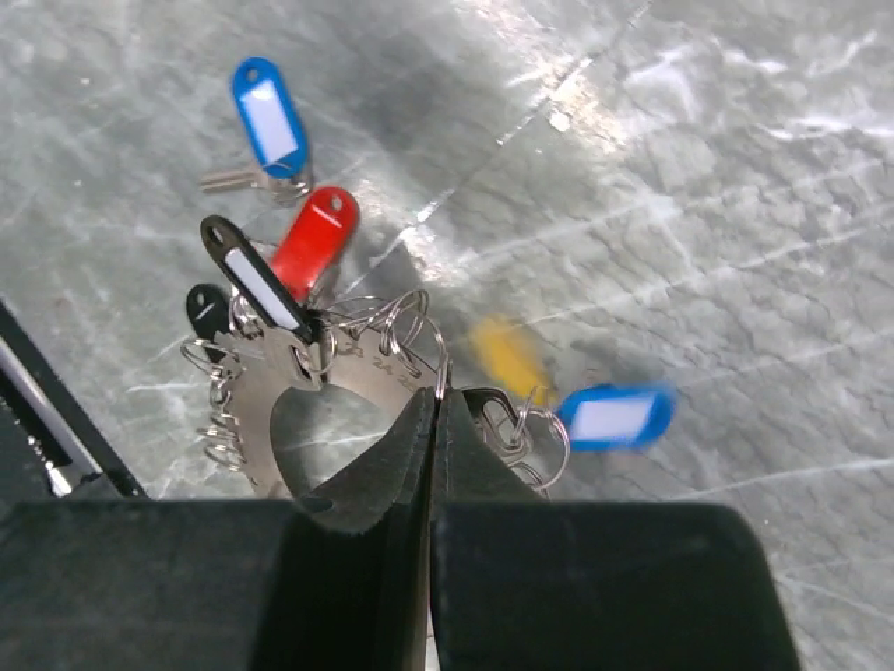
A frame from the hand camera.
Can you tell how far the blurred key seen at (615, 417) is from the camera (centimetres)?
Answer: 17.8
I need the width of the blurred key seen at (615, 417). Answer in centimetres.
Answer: 2.1
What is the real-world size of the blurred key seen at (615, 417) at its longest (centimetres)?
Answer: 3.7
